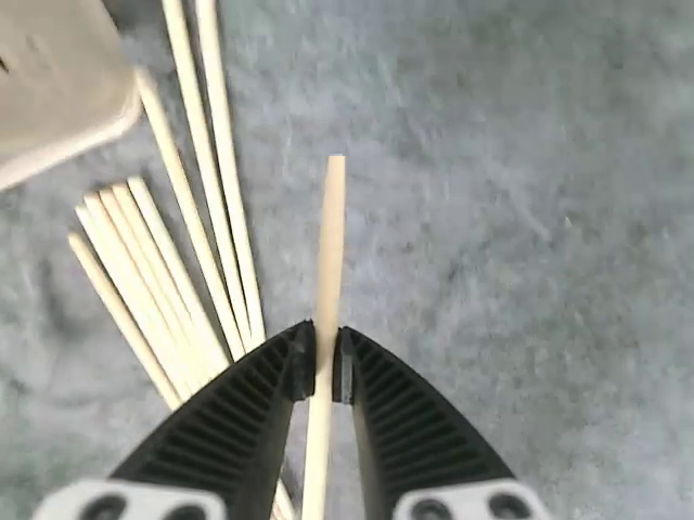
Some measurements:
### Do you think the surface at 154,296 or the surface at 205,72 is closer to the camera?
the surface at 205,72

